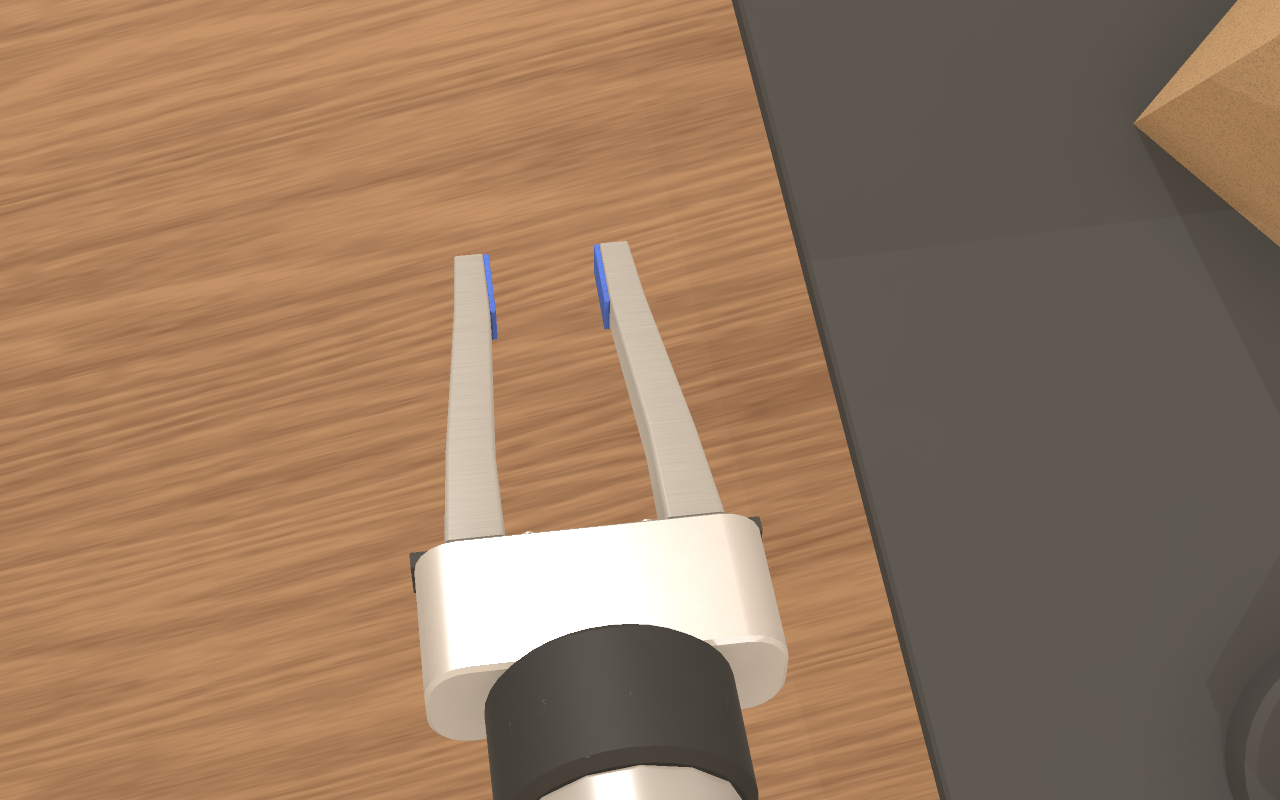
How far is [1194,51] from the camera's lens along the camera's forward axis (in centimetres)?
81.6

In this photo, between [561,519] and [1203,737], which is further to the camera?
[561,519]

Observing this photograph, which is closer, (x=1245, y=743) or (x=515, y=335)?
(x=1245, y=743)

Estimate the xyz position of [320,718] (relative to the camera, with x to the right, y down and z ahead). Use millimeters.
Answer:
(-253, 253, 1497)

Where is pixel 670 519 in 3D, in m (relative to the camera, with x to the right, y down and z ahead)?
(0.009, 0.034, 0.539)

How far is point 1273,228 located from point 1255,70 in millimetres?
149

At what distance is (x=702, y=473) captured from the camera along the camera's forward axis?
1.845 ft

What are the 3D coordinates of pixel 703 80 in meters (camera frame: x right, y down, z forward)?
(0.050, -0.254, 1.501)

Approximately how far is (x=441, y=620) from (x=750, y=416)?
0.99 meters

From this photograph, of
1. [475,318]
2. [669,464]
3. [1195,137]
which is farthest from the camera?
[1195,137]

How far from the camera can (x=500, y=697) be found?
49.9cm

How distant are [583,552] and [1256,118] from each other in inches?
13.27

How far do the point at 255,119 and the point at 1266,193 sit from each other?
3.062 ft

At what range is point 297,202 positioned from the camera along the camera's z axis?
1.50 m

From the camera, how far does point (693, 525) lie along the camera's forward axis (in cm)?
53.8

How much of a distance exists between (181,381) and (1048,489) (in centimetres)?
87.5

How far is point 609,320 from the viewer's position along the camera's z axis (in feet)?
2.04

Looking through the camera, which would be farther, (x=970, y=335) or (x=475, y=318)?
(x=970, y=335)

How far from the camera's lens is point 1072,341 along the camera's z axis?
32.10 inches

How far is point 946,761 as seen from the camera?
2.670 ft

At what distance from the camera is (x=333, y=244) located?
1501 mm

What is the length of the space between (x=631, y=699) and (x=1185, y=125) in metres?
0.41

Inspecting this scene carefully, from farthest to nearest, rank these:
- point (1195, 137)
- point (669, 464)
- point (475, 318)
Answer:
point (1195, 137) > point (475, 318) > point (669, 464)
